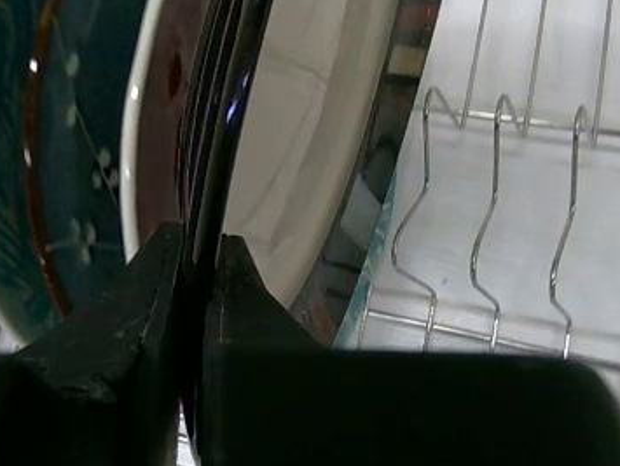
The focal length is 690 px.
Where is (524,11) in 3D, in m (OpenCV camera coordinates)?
(0.118, -0.122, 0.382)

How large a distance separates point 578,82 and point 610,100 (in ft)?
0.06

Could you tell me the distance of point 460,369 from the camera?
3.6 cm

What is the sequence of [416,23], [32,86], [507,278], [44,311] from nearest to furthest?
[32,86] < [44,311] < [416,23] < [507,278]

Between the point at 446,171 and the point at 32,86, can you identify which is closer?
the point at 32,86

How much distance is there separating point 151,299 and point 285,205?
10.4cm

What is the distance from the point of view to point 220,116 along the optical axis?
0.323 feet

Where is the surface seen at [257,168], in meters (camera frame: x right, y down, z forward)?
(-0.014, -0.017, 0.178)

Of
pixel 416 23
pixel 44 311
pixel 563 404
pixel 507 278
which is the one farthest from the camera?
pixel 507 278

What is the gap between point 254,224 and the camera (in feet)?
0.60

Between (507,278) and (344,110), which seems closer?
(344,110)

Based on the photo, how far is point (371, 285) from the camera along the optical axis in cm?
36.3

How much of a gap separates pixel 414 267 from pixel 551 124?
0.10 m

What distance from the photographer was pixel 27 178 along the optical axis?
190mm

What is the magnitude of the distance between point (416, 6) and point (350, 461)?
23.0 cm

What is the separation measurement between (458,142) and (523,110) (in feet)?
0.12

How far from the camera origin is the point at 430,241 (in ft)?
1.21

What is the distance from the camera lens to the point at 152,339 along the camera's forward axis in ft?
0.28

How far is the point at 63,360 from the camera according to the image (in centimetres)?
7.7

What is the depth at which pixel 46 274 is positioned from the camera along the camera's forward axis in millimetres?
197

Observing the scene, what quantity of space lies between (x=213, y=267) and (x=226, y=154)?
23mm

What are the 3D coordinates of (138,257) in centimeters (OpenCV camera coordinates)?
(-3.1, 0.4, 12.2)

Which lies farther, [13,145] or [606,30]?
[606,30]
